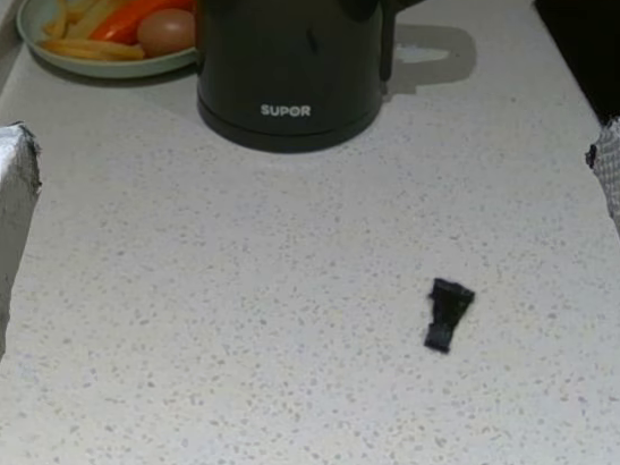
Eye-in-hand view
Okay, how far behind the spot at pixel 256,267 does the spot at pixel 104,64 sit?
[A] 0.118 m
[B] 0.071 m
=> [A]
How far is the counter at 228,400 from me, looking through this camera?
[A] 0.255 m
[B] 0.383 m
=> [B]
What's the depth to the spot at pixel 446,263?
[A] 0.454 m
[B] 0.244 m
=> [A]
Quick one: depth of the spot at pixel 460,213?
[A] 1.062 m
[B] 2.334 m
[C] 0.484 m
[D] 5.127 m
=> [C]
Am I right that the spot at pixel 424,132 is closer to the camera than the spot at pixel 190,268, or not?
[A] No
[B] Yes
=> [A]
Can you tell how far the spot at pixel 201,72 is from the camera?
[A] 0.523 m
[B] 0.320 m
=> [A]
